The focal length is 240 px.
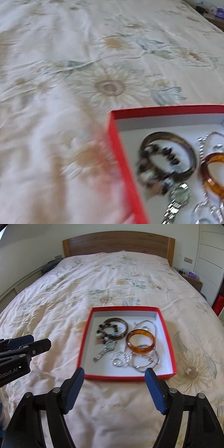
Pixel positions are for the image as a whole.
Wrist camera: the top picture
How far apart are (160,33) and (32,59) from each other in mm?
392

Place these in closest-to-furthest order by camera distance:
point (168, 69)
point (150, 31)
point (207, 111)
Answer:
point (207, 111) < point (168, 69) < point (150, 31)

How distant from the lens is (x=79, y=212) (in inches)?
9.15

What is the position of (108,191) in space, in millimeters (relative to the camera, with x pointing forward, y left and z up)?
(255, 4, -88)

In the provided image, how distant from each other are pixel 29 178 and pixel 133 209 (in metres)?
0.121

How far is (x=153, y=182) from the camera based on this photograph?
267 mm

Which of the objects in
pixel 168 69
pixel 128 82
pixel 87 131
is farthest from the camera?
pixel 168 69

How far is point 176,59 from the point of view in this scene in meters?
0.544

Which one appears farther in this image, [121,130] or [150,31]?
[150,31]

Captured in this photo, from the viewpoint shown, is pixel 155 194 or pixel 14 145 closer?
pixel 155 194

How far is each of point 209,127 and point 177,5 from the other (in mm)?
1035

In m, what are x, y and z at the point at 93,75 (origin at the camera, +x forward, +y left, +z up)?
(0.428, 0.033, 0.066)

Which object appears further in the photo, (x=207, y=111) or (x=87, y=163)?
(x=207, y=111)

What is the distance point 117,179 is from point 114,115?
3.22 inches

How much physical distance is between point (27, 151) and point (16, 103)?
102 millimetres

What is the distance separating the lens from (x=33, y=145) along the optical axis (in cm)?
29.2

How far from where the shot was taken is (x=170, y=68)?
491mm

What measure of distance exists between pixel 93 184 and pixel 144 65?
0.302 m

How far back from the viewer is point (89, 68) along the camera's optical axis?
1.472 ft

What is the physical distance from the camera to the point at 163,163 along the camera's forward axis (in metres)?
0.294

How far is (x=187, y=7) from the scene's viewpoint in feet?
4.023

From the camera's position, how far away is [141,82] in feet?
1.407

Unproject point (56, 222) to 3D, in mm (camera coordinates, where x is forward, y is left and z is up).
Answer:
(220, 58, -110)
